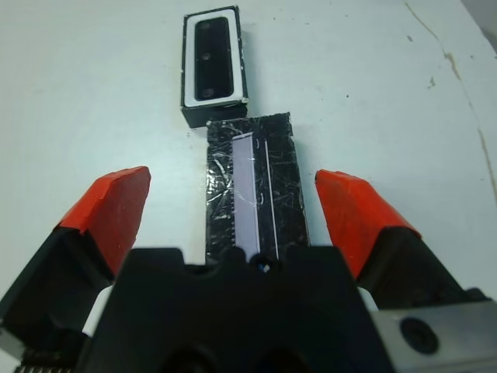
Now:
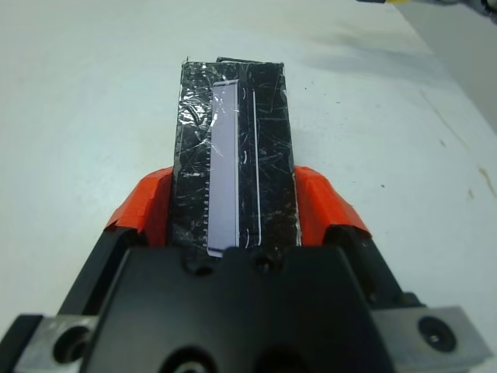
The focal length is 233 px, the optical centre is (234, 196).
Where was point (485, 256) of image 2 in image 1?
[442, 140]
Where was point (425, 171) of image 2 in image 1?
[391, 73]
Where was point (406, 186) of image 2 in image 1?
[369, 93]
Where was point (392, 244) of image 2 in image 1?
[352, 149]
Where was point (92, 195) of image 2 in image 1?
[116, 168]
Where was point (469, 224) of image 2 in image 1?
[429, 115]
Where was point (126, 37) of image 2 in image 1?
[95, 16]
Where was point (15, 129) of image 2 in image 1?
[43, 132]
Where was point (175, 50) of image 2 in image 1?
[141, 14]
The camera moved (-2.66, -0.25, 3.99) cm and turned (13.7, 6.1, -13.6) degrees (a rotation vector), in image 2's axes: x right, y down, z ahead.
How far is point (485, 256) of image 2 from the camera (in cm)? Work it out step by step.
Same point in image 1: (442, 140)
Lens distortion: too large to triangulate
Estimated depth ≈ 14.2 cm
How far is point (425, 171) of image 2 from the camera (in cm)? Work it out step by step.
Same point in image 1: (391, 73)
Lens distortion: small
With the camera's turn undone = (391, 73) rotated by (-13.7, -6.1, 13.6) degrees = (363, 173)
Parallax in x = 363 − 425 = -62 px
Pixels from centre = 363 − 234 = 129 px
Depth = (focal length × move right − pixels from centre × move ahead) ÷ parallax = (233 × (-2.66) − 129 × 3.99) ÷ (-62) = (-619.78 − 514.71) ÷ (-62) = -1134.49 ÷ (-62) = 18.3 cm
